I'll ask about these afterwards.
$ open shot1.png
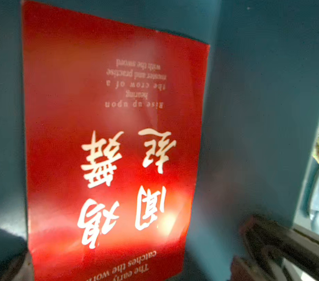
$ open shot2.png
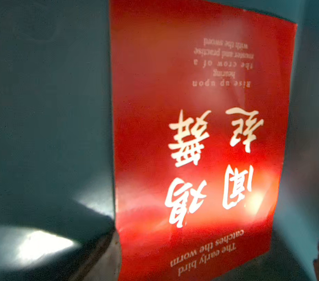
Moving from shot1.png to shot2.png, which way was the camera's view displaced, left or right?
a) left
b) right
a
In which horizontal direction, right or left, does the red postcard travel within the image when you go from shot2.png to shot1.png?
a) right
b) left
b
